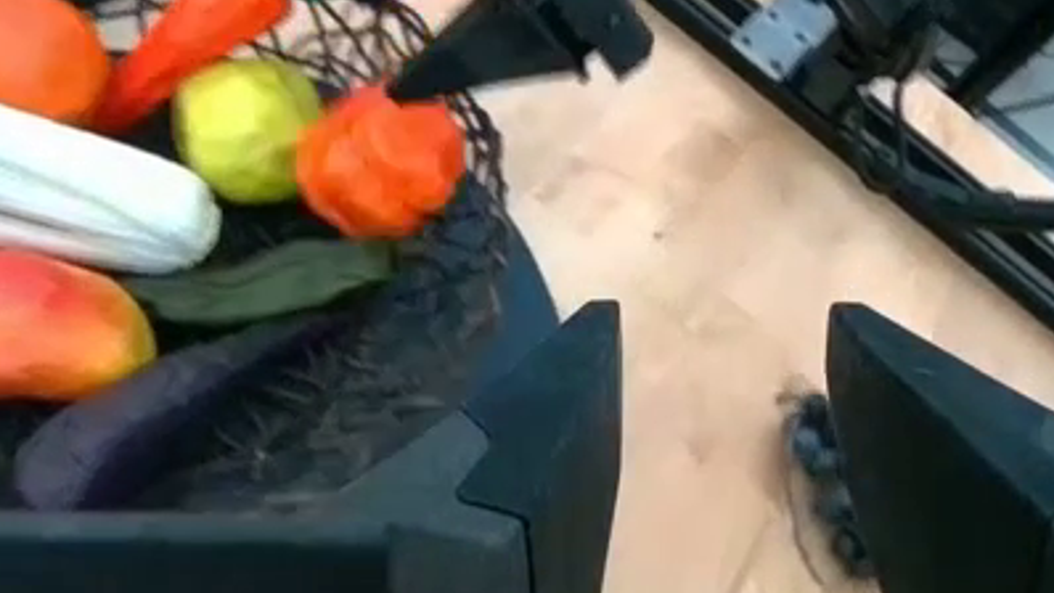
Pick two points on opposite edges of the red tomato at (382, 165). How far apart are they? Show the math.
True size ≈ 7.2 cm
Edges: (299, 145), (455, 184)
Size in pixels = sqrt((455 - 299)^2 + (184 - 145)^2) = 161 px
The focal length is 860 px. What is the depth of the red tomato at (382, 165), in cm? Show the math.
Distance = focal length * true size / size in pixels = 860 * 7.2 / 161 = 38.5 cm
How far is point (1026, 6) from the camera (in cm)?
172.8
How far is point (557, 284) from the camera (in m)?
0.523
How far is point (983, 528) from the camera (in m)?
0.066
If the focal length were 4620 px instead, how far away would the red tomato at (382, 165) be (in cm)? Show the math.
Distance = focal length * true size / size in pixels = 4620 * 7.2 / 161 = 206.6 cm
